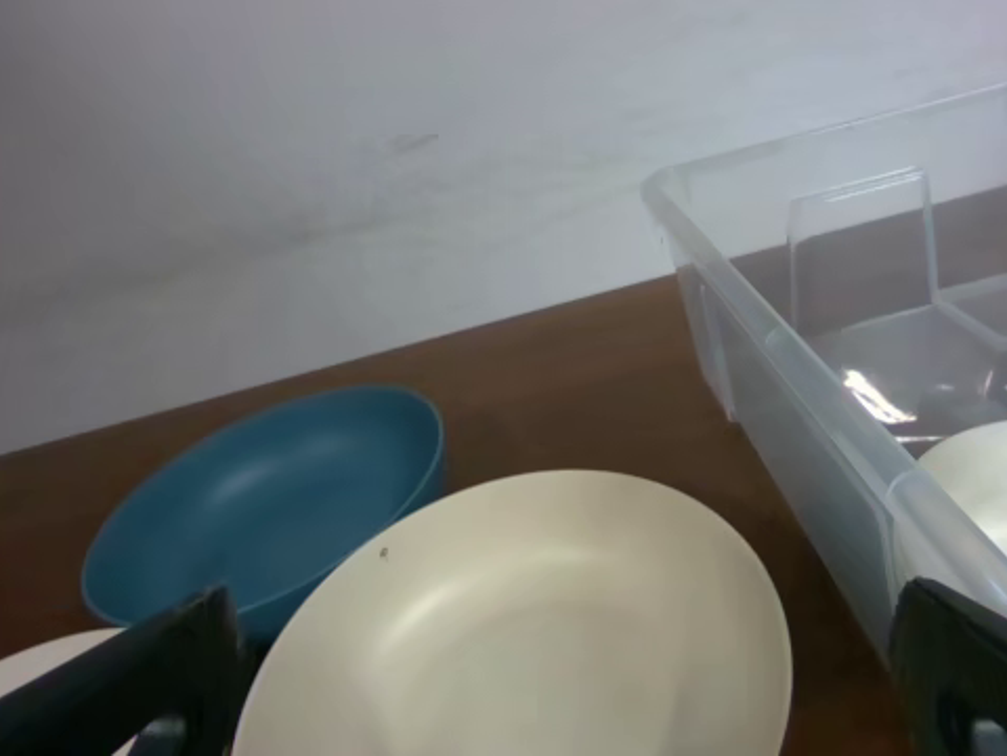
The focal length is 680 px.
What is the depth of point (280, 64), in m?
0.502
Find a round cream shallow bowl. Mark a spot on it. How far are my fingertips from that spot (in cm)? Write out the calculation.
Where the fingertips would meet: at (569, 620), depth ≈ 9.5 cm
Round cream shallow bowl: at (552, 622), depth ≈ 31.3 cm
Forward = object depth − fingertip depth = 31.3 − 9.5 = 21.8 cm
Right of the fingertips ≈ -1.0 cm
Down from the fingertips ≈ 7.8 cm
Distance = √(forward² + right² + down²) = √(21.8² + (-1.0)² + 7.8²) = 23.2 cm
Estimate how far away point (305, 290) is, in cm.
58.5
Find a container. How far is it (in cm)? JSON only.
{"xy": [930, 255], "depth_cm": 46.1}
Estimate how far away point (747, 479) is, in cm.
37.1
